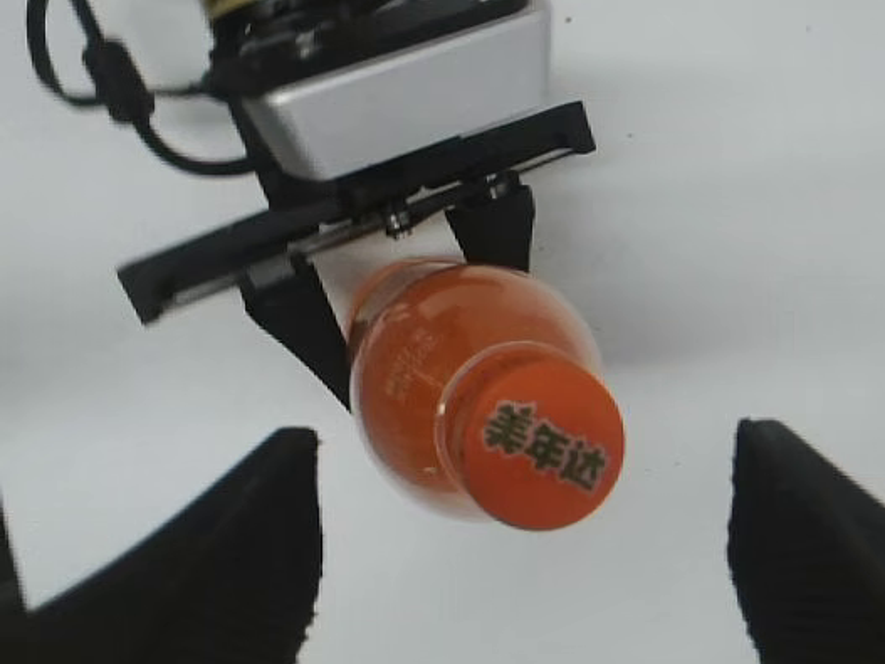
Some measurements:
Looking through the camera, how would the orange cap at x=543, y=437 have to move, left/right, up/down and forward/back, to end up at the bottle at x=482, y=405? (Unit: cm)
1.0 to the left / 0.6 up / 0.2 back
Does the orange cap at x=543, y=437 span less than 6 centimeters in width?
Yes.
